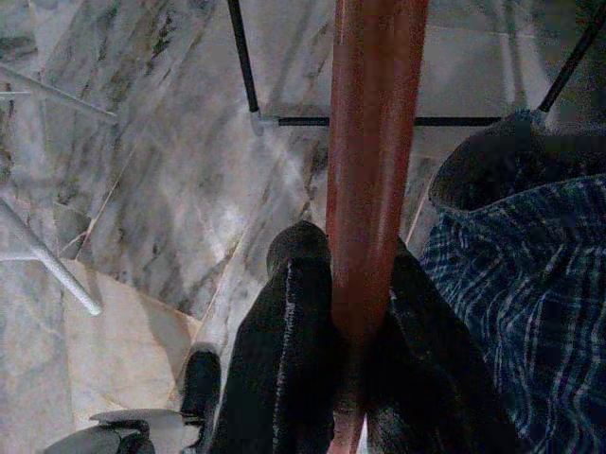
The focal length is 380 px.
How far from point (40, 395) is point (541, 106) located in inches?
42.99

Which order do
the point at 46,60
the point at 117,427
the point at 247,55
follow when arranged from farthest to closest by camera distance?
the point at 46,60, the point at 247,55, the point at 117,427

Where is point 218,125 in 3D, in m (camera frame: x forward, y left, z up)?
(0.795, 0.176, 0.205)

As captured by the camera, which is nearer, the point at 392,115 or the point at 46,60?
the point at 392,115

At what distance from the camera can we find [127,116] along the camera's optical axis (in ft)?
2.679

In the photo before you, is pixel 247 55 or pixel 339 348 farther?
pixel 247 55

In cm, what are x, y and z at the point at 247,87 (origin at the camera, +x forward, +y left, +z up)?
(67.8, 9.8, 24.3)

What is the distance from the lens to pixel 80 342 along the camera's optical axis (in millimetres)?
744

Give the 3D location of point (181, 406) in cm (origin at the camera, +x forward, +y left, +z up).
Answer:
(68.0, 21.7, -32.5)

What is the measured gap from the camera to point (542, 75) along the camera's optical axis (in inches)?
30.19

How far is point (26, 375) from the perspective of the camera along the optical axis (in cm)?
74.4

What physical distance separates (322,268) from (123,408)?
2.646 ft

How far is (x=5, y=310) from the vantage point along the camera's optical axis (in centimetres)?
76.6

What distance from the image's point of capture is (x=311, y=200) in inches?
29.64

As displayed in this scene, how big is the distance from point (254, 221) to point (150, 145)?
281mm

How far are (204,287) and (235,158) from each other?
0.264m

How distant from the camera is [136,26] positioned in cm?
85.2

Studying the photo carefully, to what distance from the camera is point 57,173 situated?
2.652ft

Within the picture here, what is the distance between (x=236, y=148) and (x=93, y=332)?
0.460 meters

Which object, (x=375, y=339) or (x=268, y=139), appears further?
(x=268, y=139)

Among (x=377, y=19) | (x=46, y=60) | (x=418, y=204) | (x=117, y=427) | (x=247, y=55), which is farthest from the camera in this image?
(x=46, y=60)

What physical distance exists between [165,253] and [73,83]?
446 mm

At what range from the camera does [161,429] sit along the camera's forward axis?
49.4 cm
